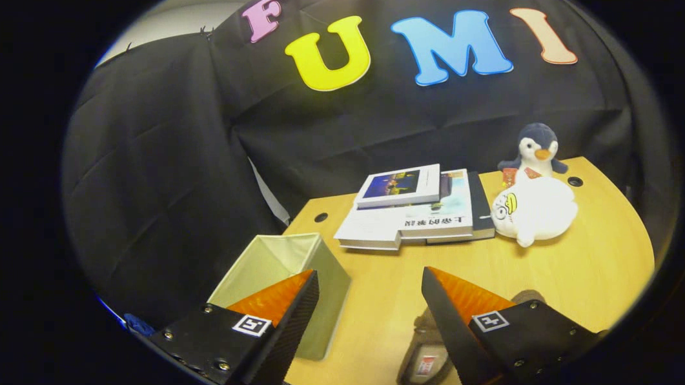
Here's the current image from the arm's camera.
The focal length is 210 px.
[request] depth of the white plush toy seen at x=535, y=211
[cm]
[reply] It's roughly 27 centimetres from the lens.
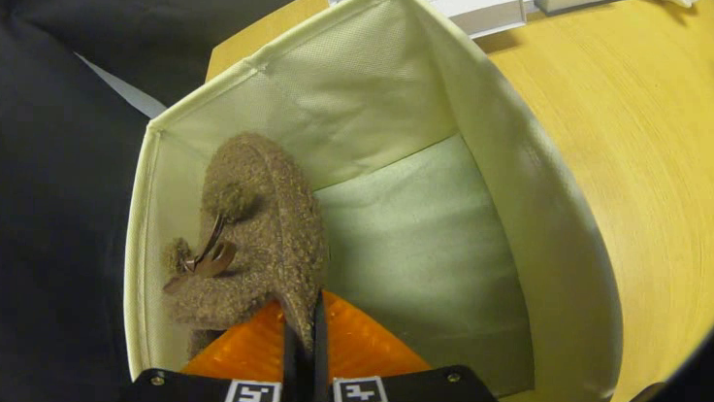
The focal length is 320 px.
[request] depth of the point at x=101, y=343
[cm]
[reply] It's roughly 45 centimetres from the lens.
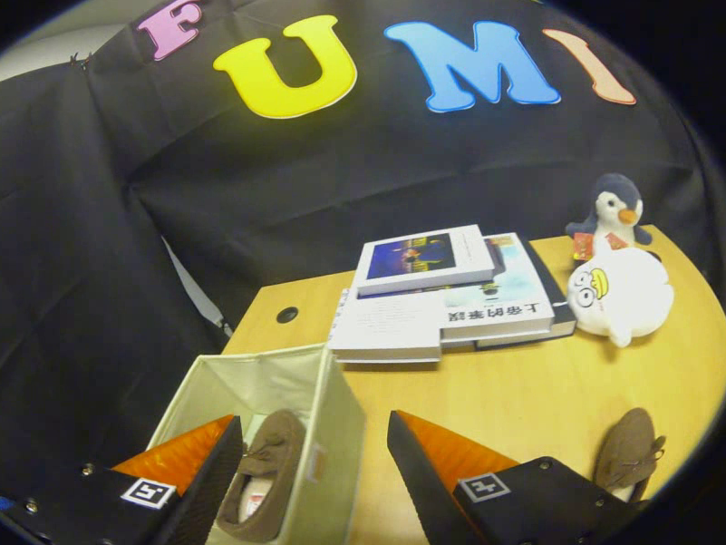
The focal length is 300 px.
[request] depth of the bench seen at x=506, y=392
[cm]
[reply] It's roughly 33 centimetres from the lens.
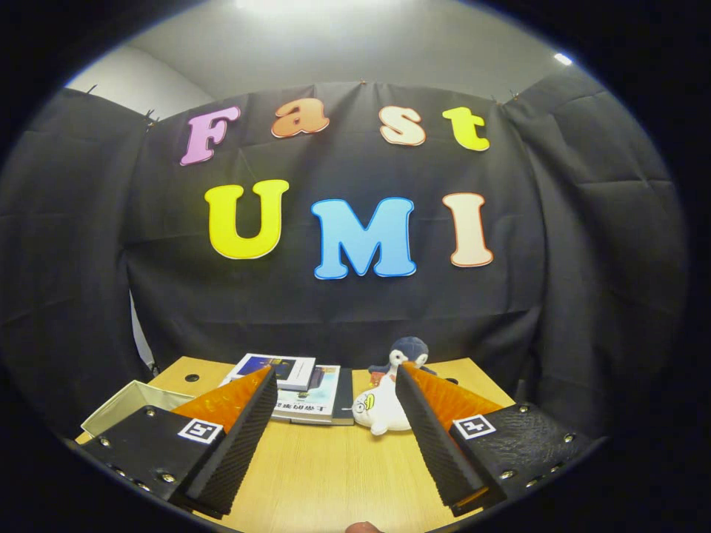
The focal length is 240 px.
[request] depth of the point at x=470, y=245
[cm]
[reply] It's roughly 82 centimetres from the lens.
